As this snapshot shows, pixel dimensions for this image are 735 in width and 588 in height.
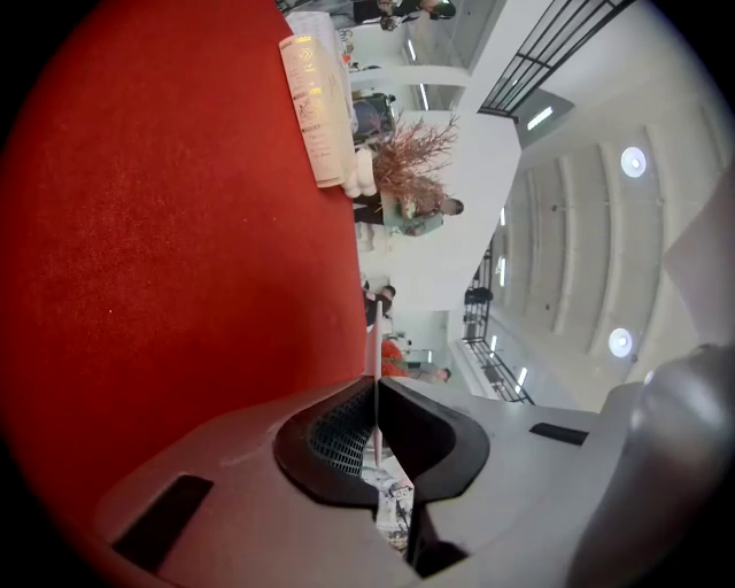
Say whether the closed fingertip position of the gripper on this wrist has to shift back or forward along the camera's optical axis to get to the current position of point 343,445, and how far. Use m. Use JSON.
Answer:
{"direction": "back", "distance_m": 0.039}

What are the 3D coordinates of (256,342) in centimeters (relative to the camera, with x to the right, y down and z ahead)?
(-8.9, 3.9, 11.7)

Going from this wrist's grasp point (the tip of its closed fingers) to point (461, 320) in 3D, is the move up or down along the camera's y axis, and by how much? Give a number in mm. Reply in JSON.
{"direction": "down", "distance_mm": 748}

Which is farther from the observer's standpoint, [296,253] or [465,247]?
[465,247]

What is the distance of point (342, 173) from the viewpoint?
0.226 metres

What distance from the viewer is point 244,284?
0.109 m

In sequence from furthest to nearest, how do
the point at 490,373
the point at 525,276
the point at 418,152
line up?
the point at 525,276 > the point at 490,373 > the point at 418,152

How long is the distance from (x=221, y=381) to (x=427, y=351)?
5.414 metres

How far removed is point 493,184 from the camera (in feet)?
8.200

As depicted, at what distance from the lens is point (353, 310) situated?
0.412 meters

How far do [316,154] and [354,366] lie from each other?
41.1 cm

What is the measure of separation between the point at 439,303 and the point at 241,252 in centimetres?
349.9

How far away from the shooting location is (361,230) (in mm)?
2793

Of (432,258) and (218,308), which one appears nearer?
(218,308)

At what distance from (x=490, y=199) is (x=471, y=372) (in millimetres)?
3678

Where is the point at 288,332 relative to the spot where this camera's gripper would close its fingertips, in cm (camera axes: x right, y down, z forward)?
(-9.0, -1.4, 5.0)

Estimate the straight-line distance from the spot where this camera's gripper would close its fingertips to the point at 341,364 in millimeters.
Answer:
219

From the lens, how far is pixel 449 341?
4.694 m

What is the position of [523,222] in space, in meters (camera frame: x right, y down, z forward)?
(4.911, -2.293, 4.392)

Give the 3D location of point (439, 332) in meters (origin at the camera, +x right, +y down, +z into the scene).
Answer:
(1.915, 1.151, 4.736)

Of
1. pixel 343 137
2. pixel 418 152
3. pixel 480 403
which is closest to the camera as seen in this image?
pixel 480 403

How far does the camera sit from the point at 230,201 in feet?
0.304

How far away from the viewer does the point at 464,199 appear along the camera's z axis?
2.636 metres

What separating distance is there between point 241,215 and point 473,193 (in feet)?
11.677

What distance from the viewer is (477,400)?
6.5 centimetres

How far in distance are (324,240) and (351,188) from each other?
0.600 feet

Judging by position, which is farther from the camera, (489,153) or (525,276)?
(525,276)
